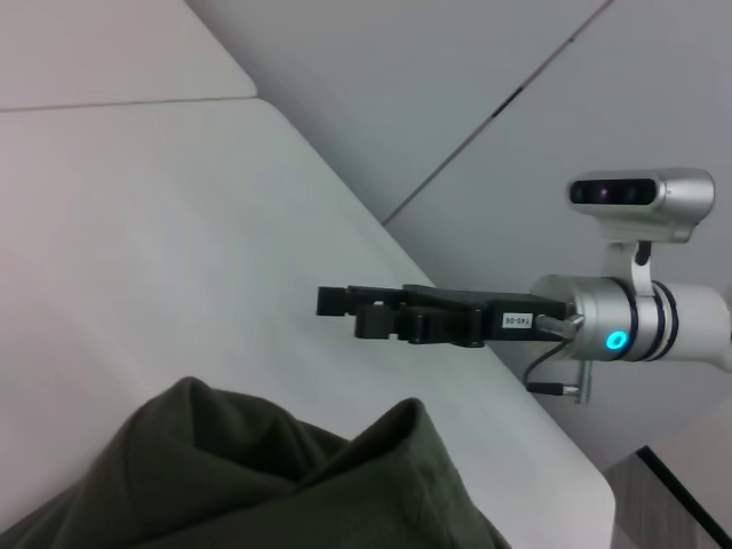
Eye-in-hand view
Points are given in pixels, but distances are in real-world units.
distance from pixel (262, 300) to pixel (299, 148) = 27.9 cm
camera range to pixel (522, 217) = 78.7 cm
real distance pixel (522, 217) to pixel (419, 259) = 13.3 cm
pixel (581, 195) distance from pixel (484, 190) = 33.1 cm
